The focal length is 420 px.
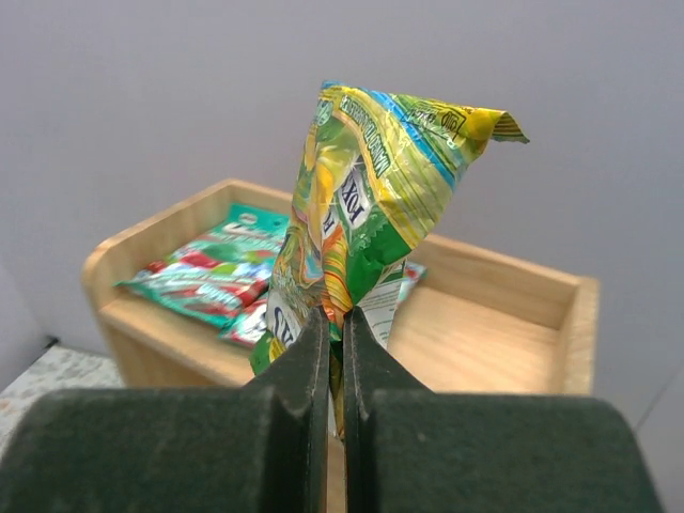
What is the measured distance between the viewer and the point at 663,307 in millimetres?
566

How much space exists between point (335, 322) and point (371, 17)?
45.2 cm

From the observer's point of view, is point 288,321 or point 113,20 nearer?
point 288,321

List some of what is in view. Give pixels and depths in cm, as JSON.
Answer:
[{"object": "yellow-green candy bag", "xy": [374, 203], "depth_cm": 12.4}]

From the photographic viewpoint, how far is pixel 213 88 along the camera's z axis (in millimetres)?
550

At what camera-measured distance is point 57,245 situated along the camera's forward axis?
30.17 inches

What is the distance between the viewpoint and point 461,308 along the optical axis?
0.389 meters

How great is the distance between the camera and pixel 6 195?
2.375 feet

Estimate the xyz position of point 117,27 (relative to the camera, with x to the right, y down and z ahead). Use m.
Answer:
(-0.290, -0.301, 0.534)

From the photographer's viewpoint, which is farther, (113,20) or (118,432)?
(113,20)

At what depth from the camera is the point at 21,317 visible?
881mm

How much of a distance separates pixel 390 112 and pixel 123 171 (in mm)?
631

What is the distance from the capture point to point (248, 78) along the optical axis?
533 mm

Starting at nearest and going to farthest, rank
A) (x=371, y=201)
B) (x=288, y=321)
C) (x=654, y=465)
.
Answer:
(x=371, y=201), (x=288, y=321), (x=654, y=465)

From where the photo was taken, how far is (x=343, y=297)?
126mm

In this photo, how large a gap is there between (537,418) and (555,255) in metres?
0.598

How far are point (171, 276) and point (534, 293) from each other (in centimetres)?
31.9

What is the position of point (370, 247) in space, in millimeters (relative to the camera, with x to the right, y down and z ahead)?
(8, -4, 124)
